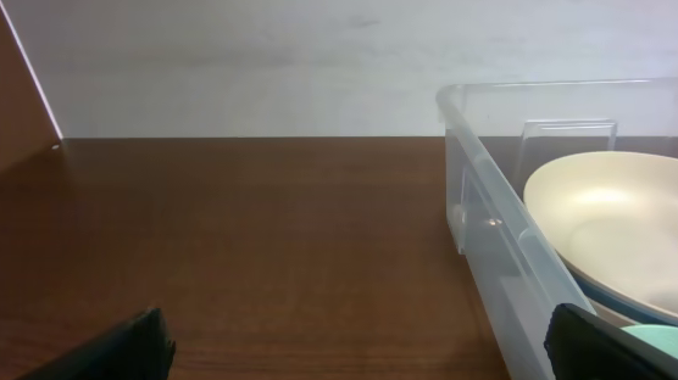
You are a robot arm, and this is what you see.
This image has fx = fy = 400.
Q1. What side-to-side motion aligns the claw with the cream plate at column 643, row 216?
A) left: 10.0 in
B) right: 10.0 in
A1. B)

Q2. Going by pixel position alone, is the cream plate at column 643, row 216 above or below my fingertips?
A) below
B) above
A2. B)

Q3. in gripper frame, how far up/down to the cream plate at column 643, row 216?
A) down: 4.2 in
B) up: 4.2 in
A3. A)

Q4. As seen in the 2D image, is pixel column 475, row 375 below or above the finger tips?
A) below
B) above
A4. A)

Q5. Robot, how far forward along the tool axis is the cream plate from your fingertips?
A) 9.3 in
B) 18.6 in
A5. A)

